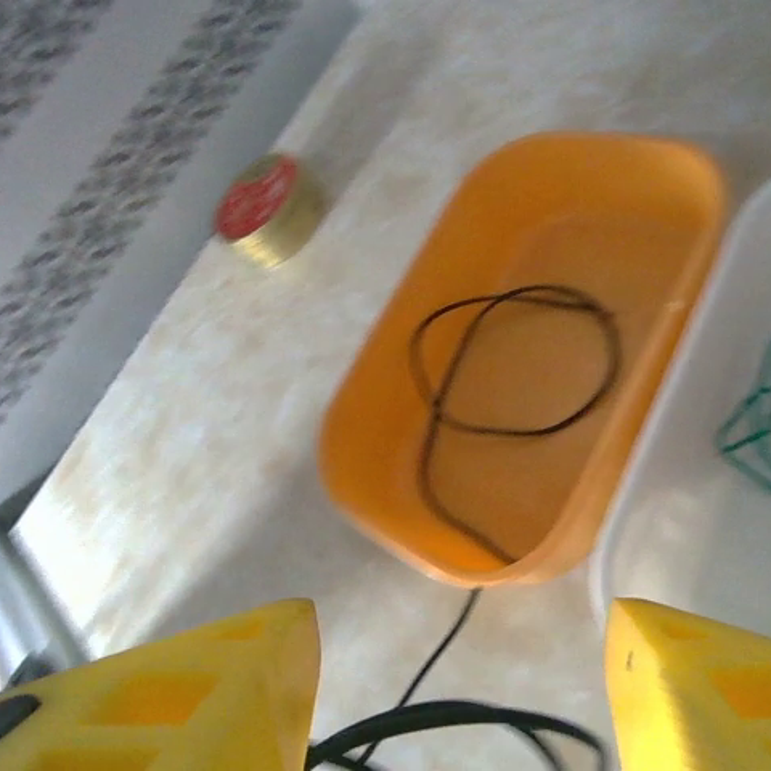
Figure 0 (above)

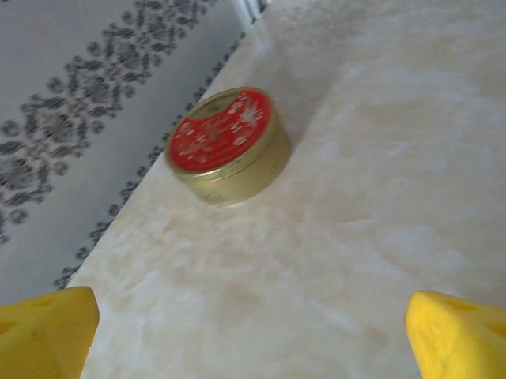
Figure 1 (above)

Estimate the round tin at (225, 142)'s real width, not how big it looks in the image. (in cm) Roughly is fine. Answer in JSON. {"estimate_cm": 9}
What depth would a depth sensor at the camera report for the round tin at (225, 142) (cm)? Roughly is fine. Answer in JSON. {"estimate_cm": 23}
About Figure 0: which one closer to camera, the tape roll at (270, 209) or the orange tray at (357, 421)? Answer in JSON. {"estimate": "orange tray"}
